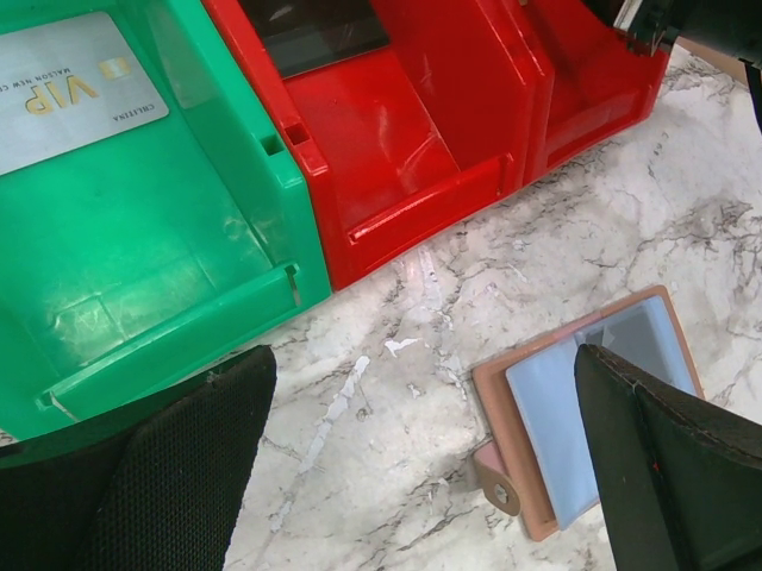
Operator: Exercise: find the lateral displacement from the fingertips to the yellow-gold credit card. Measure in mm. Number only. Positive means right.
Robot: -166
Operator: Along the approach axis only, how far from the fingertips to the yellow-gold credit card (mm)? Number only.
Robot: 129
